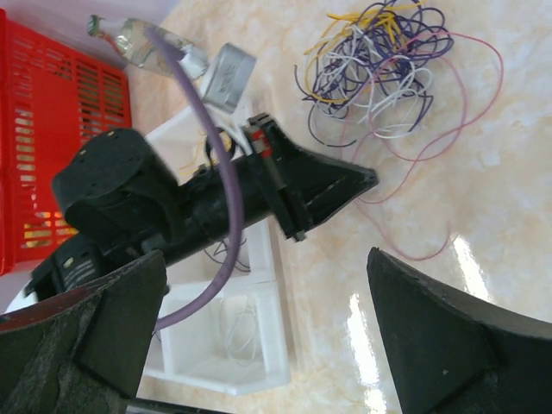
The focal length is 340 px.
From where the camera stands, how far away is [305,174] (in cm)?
27.8

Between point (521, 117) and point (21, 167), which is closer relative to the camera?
point (521, 117)

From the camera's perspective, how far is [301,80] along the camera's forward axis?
0.423 metres

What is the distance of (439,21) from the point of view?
315 millimetres

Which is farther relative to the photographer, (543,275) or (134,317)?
(543,275)

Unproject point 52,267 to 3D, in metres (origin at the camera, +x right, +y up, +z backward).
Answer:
(-0.175, -0.045, -0.261)

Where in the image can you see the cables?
[380,60]

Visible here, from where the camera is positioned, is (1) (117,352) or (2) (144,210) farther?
(2) (144,210)

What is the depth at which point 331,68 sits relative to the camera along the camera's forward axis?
350mm

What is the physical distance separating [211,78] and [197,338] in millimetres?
409

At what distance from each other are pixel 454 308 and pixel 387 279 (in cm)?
4.1

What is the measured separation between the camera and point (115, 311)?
9.9 cm

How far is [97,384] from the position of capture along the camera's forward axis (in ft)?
0.292

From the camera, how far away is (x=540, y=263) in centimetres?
26.3

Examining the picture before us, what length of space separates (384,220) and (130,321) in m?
0.289

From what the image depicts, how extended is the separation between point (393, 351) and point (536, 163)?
0.238m

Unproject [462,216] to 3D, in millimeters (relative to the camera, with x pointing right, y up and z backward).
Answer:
(167, -6, -300)

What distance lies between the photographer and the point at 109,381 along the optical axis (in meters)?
0.095
